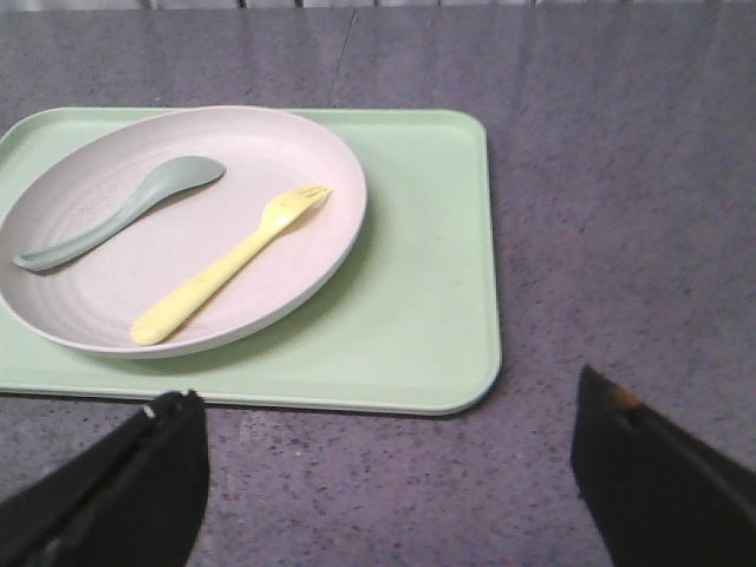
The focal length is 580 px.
The spoon at x=187, y=171 is located 0.336 metres from the end effector's fingertips.
The Euclidean distance from the gripper fingertips to the plate at x=83, y=306 is 0.287 metres.
Aligning the TCP with the fork at x=161, y=319 requires a shift to the left.
Measured sideways from the fingers, the position of the tray at x=397, y=337 is 0.008 metres right.
